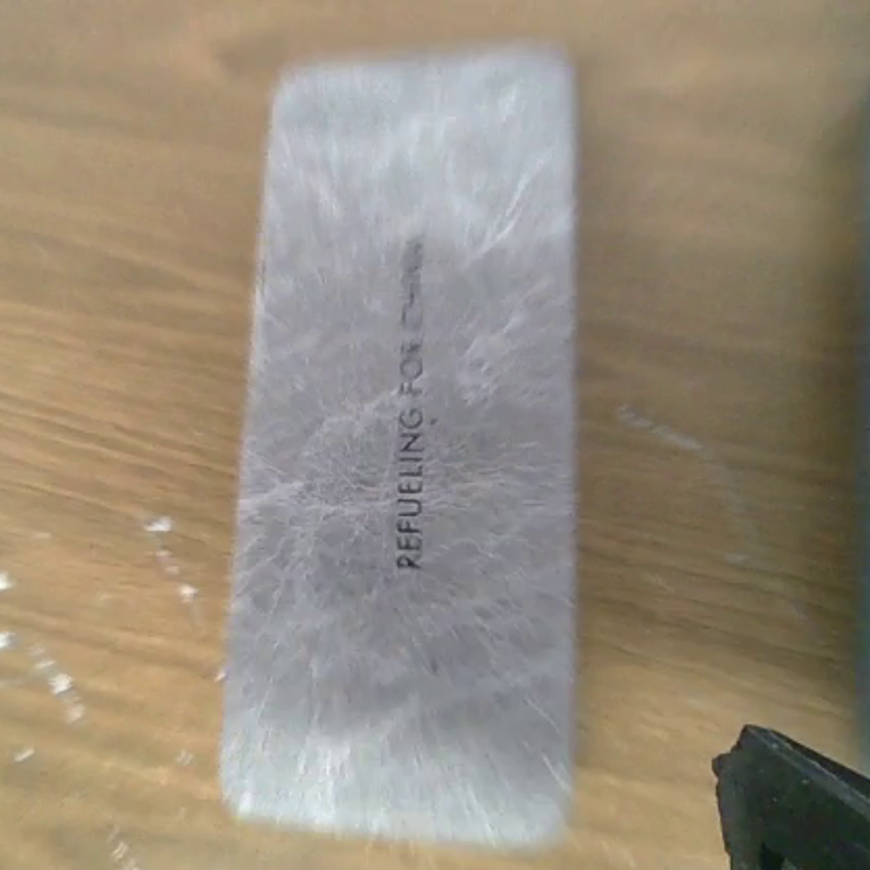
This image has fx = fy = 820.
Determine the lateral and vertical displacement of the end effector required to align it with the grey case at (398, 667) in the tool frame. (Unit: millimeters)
You'd move 13mm right and 23mm down.
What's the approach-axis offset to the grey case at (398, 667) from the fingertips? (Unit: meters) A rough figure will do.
0.05m along the approach axis.
